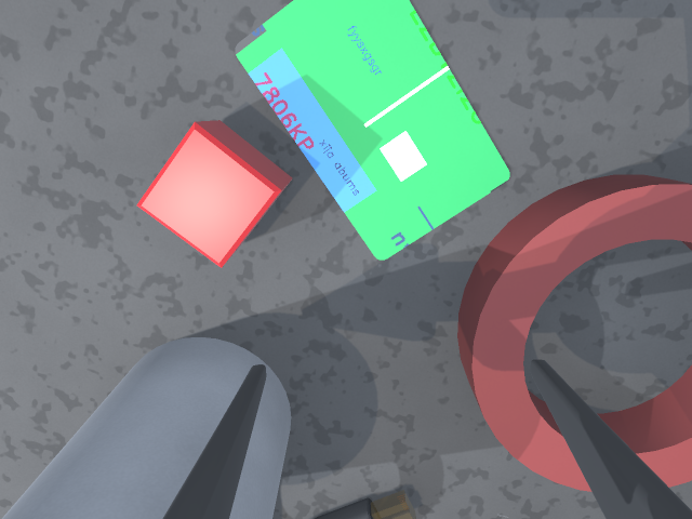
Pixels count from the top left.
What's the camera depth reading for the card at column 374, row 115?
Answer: Around 16.5 centimeters
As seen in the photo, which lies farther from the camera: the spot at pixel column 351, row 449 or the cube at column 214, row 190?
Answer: The spot at pixel column 351, row 449
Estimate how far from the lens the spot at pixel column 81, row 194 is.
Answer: Around 17.5 centimeters
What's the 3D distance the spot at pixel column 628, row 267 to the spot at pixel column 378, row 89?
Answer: Around 10.8 centimeters
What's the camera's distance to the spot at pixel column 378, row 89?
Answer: Around 16.3 centimeters
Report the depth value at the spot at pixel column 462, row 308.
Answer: Around 18.1 centimeters
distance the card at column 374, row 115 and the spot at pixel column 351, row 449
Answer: Around 12.9 centimeters
